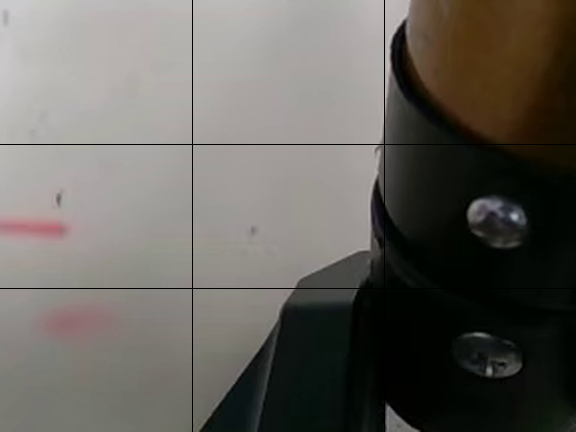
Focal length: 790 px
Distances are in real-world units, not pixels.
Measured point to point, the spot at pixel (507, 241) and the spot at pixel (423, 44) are 1.8cm apart.
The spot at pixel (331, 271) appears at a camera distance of 8.5cm.
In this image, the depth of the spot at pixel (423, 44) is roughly 6.3cm.
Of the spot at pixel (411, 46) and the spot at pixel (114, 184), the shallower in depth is the spot at pixel (411, 46).
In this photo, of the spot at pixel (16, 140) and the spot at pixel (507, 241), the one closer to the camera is the spot at pixel (507, 241).
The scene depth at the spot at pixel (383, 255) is 7.6cm.
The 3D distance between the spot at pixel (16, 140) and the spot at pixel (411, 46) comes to 9.2cm.
